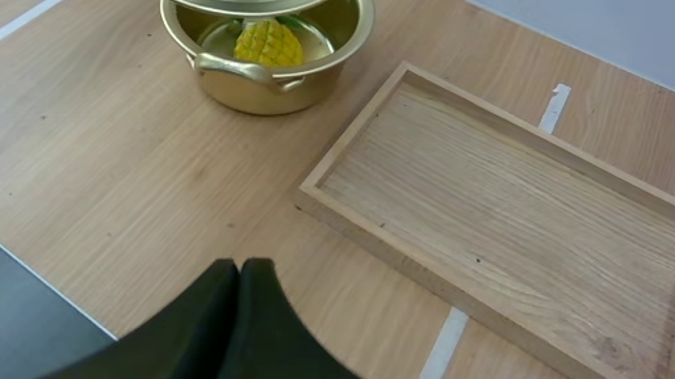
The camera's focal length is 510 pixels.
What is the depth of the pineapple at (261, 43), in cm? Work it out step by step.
Real size ≈ 5.0 cm
Endpoints: (235, 43), (300, 43)
Apparent size = 300 − 235 = 65 px
Distance = focal length × real size / apparent size = 510 × 5.0 / 65 = 39.2 cm
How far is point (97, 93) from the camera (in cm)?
42.1
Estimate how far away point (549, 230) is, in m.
0.36
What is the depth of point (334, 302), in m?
0.33
